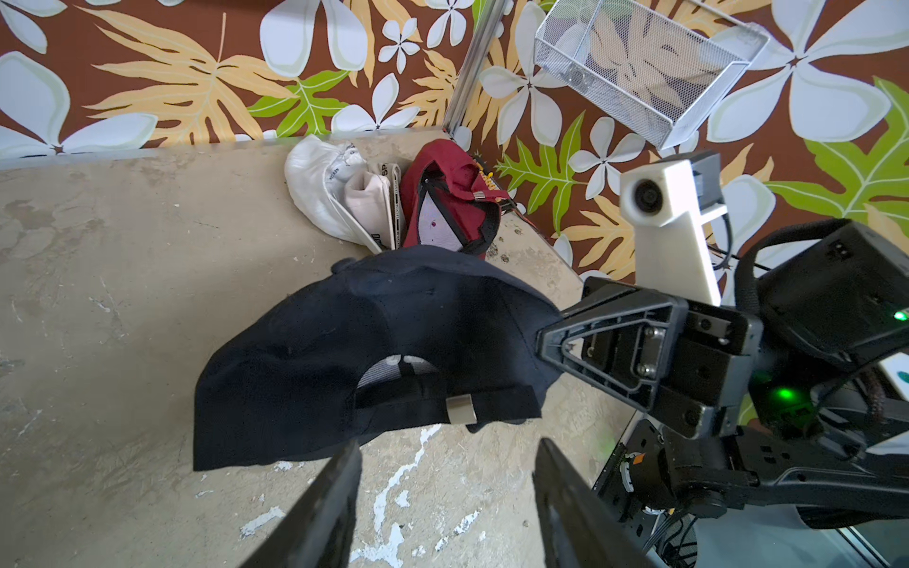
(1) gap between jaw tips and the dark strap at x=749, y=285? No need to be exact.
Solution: The straight-line distance between the gripper tips and the dark strap at x=749, y=285 is 0.23 m.
